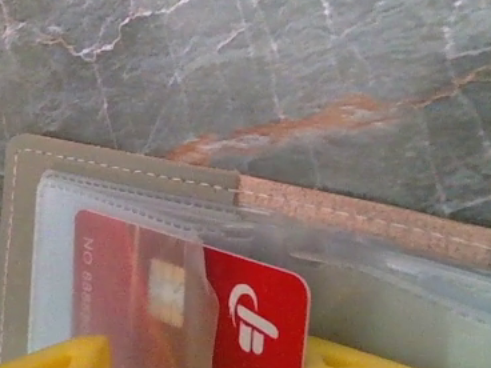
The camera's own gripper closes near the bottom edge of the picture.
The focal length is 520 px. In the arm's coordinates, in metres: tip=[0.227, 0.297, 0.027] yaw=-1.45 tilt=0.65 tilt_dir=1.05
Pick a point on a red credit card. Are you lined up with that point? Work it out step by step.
Red credit card: pixel (264, 300)
Spot straight below the gripper: (196, 358)
Gap right in the image ≈ 0.015 m
Gap up in the image ≈ 0.014 m
Image right, in the arm's axes = (cos(yaw), sin(yaw)) = (cos(-1.45), sin(-1.45)) = (0.121, -0.993)
Image up, in the arm's axes = (-sin(yaw), cos(yaw)) = (0.993, 0.121)
Move = gap right * image right + gap up * image up = 0.015 * (0.121, -0.993) + 0.014 * (0.993, 0.121) = (0.016, -0.013) m
New position = tip + move = (0.227, 0.297) + (0.016, -0.013) = (0.243, 0.284) m
Length of the move = sqrt(0.016^2 + (-0.013)^2) = 0.021 m
Lined up (within 0.02 m)? 0.021 >= 0.02, so no
